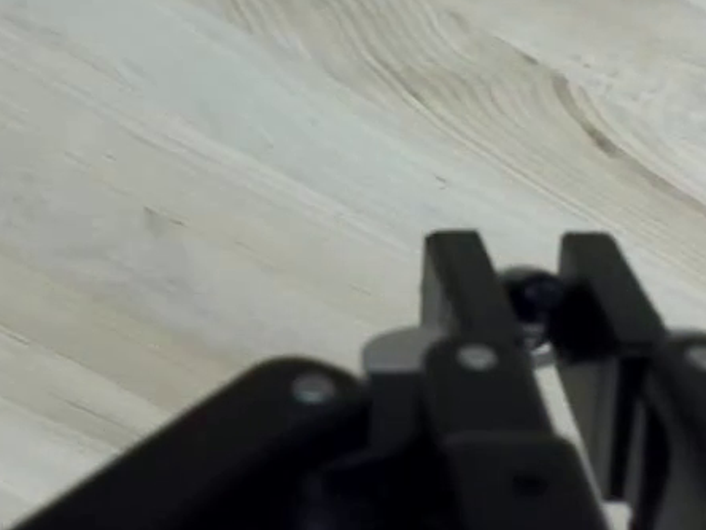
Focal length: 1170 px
Q1. Say the depth of the spot at (406, 252). [mm]
A1. 437

Q2. Say the depth of the spot at (393, 229). [mm]
A2. 433

Q3. Say the depth of the spot at (290, 378). [mm]
A3. 121

